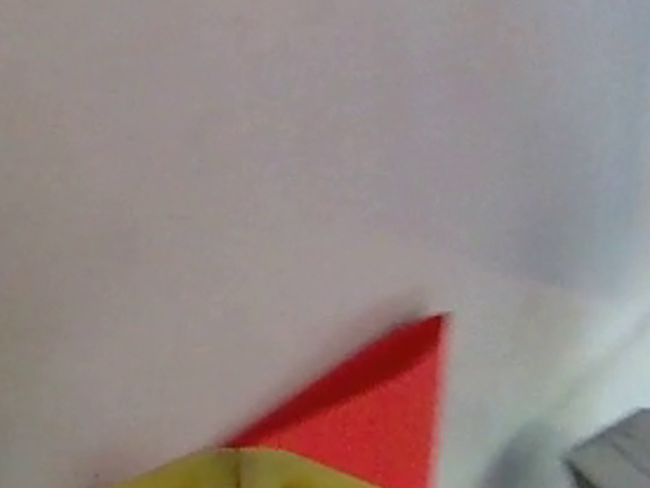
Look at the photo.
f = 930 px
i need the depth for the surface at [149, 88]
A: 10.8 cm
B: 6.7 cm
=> A
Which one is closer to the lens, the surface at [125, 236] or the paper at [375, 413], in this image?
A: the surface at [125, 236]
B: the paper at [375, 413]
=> A
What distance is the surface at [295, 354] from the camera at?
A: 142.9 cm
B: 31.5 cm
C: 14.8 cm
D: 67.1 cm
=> C
